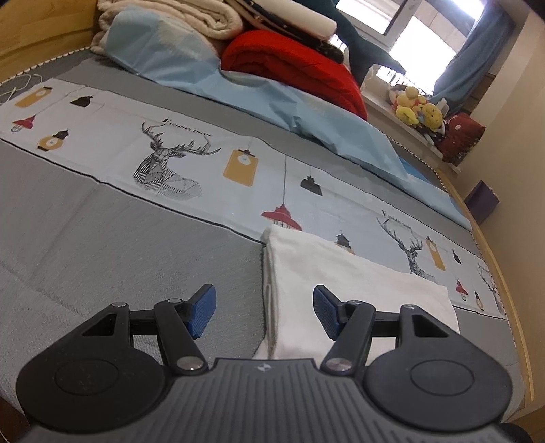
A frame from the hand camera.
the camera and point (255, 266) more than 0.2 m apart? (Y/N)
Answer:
Y.
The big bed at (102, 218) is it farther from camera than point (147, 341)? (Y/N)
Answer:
Y.
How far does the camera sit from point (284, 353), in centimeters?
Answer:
26.0 cm.
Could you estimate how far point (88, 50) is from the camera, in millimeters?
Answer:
629 mm.
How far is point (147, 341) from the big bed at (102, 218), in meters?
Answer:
0.186 m.
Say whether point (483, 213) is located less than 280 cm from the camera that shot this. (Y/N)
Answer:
Y.
